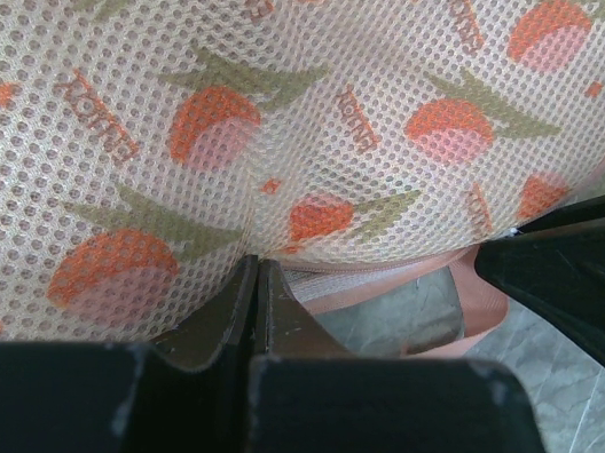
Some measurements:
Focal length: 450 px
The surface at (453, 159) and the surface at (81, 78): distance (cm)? Straight line: 11.3 centimeters.
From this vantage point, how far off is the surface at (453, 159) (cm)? It's 15.1 centimeters away.
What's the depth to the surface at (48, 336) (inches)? 4.0 inches, roughly.
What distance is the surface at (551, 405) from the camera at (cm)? The surface at (551, 405) sits about 23.6 centimeters away.
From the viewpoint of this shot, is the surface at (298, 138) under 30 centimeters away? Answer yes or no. yes
